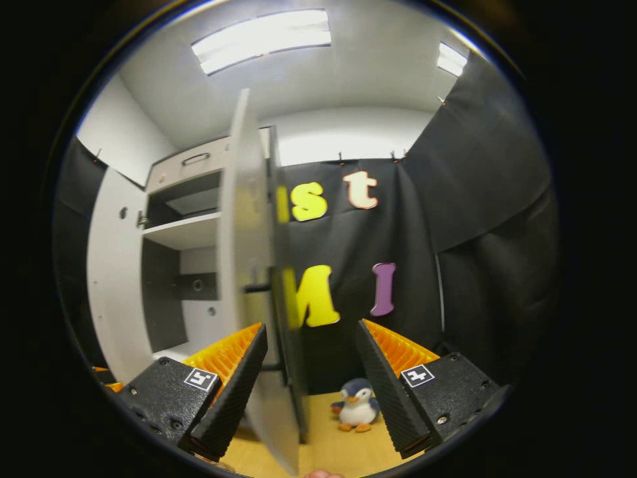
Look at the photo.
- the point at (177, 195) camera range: 0.61 meters
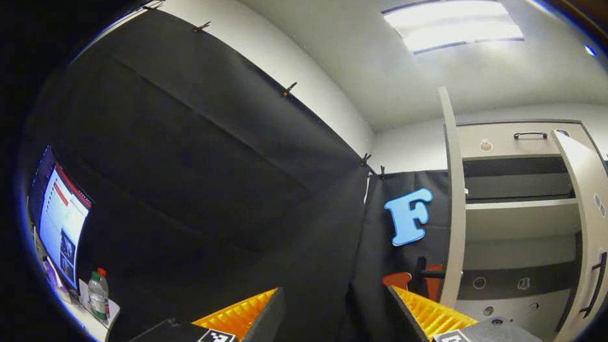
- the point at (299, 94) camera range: 1.43 meters
